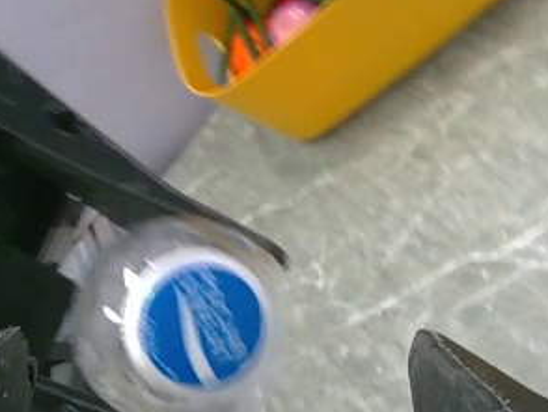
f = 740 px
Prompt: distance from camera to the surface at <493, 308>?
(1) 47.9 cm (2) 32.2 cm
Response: (1) 47.9 cm

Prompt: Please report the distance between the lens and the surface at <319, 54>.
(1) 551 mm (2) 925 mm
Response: (1) 551 mm

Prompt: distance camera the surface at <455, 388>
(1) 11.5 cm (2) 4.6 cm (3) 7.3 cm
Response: (1) 11.5 cm

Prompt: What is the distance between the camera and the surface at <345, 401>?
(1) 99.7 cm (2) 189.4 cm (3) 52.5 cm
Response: (3) 52.5 cm

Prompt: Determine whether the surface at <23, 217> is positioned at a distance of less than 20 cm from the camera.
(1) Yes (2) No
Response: (2) No

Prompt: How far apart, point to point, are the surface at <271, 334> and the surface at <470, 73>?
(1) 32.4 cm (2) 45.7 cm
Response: (2) 45.7 cm

